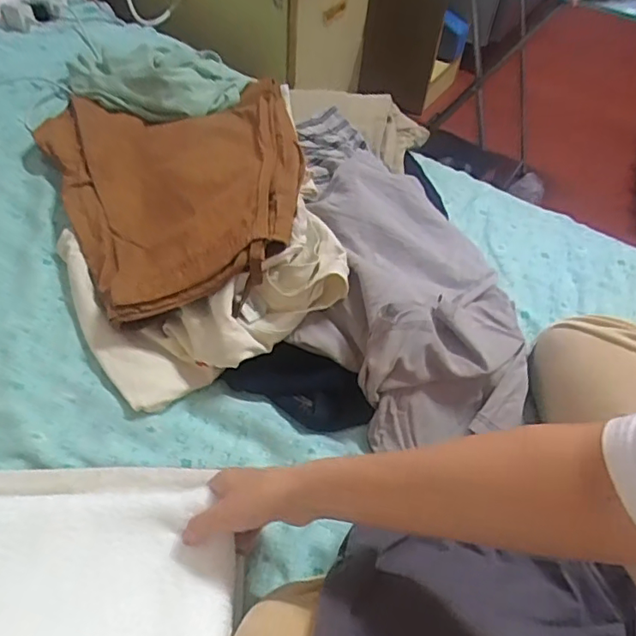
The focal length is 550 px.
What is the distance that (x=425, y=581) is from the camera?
462 mm

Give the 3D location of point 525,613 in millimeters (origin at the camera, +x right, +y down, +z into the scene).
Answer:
(178, 252, 473)

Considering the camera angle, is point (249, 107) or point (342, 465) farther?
point (249, 107)

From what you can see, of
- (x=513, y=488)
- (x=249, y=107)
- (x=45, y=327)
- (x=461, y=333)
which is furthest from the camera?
(x=249, y=107)

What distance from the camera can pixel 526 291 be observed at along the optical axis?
0.745m

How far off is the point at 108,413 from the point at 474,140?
5.446 ft

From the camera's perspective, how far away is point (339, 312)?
2.142 feet

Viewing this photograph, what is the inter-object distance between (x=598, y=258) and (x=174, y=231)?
592 mm

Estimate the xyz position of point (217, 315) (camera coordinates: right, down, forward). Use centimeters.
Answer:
(-10.9, -0.2, 59.9)

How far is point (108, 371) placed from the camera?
637 mm

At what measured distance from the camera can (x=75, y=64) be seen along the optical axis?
1.014m

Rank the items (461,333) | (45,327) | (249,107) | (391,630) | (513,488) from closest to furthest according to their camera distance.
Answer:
(513,488) → (391,630) → (461,333) → (45,327) → (249,107)

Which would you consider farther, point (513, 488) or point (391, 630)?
point (391, 630)

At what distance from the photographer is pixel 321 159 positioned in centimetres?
86.7

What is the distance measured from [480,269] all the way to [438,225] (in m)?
0.091

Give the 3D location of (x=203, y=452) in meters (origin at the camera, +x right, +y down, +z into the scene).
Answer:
(-0.122, 0.143, 0.592)

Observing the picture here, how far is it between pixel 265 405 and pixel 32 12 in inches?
40.16

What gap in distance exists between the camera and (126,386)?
0.620m

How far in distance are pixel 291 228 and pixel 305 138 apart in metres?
0.328

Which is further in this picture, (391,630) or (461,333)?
(461,333)

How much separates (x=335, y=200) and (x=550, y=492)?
498 mm

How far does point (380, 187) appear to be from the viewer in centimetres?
76.1

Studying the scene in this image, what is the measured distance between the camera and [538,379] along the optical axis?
24.55 inches
